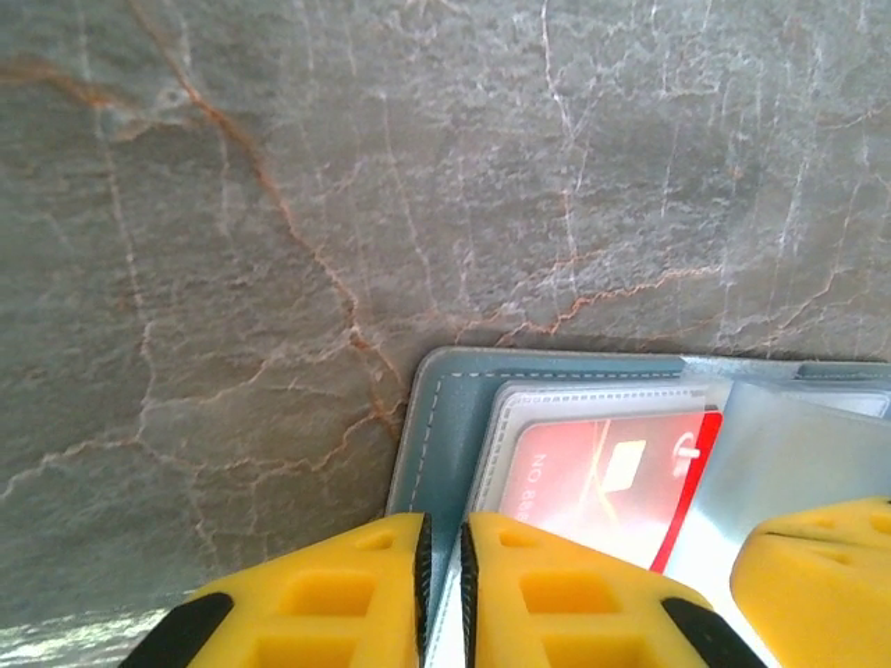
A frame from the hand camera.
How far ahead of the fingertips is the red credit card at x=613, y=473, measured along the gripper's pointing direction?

Around 1.4 centimetres.

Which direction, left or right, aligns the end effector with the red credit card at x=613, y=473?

Right.

